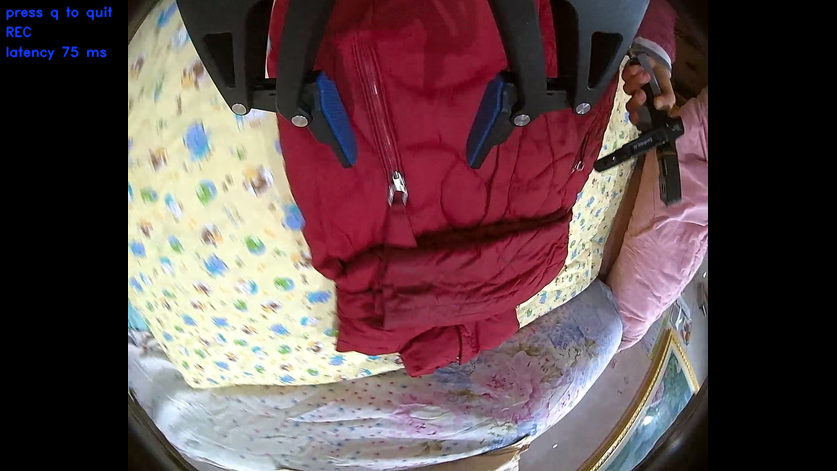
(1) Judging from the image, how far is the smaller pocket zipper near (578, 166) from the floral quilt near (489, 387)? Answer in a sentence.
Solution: The smaller pocket zipper near (578, 166) and the floral quilt near (489, 387) sit about 490 mm from each other.
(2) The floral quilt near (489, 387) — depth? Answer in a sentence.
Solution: Seen from the camera, the floral quilt near (489, 387) lies at a depth of 389 mm.
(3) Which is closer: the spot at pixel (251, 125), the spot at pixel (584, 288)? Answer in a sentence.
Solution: Between the spot at pixel (251, 125) and the spot at pixel (584, 288), the one more in the foreground is the spot at pixel (251, 125).
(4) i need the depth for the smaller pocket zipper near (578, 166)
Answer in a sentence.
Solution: The smaller pocket zipper near (578, 166) sits 298 mm from the camera.
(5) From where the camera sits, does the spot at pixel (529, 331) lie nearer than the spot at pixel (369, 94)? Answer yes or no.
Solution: No
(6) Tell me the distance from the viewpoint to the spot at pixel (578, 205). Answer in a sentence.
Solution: The z-distance from the camera to the spot at pixel (578, 205) is 415 mm.
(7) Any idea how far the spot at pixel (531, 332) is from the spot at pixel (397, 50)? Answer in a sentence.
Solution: Between the spot at pixel (531, 332) and the spot at pixel (397, 50), the distance is 658 mm.
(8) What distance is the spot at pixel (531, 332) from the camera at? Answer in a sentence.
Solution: The image puts the spot at pixel (531, 332) at a depth of 504 mm.
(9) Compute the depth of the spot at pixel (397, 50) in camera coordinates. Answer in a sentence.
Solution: The distance from the camera to the spot at pixel (397, 50) is 129 mm.
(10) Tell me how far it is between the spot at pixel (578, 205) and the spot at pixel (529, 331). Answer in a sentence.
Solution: The actual distance between the spot at pixel (578, 205) and the spot at pixel (529, 331) is close to 356 mm.
